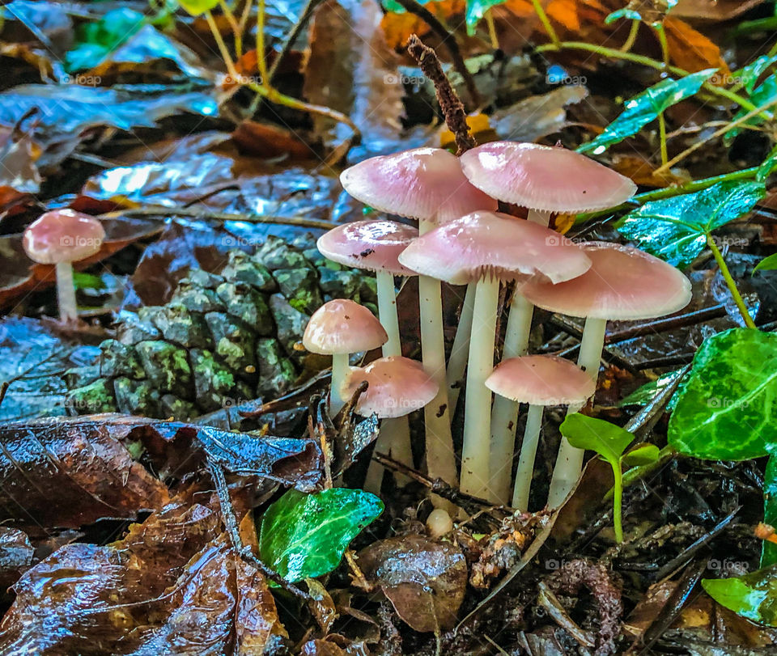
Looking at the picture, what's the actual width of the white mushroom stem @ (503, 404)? 0.5 cm
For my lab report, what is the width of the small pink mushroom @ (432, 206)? 3.0 cm
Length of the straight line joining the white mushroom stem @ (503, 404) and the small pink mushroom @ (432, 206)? 4.9 cm
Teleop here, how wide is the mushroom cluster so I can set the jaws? 7.3 cm
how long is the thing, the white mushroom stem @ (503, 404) 6.6 cm
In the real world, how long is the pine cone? 8.2 cm
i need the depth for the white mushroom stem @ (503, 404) 19.7 cm
